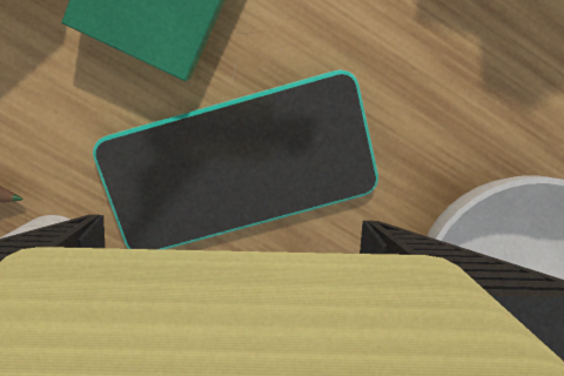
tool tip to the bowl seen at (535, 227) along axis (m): 0.092
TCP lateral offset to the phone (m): right 0.003
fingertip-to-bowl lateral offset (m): right 0.175
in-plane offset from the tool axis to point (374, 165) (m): right 0.077, then up 0.005
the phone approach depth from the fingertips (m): 0.085
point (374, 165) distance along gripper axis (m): 0.086
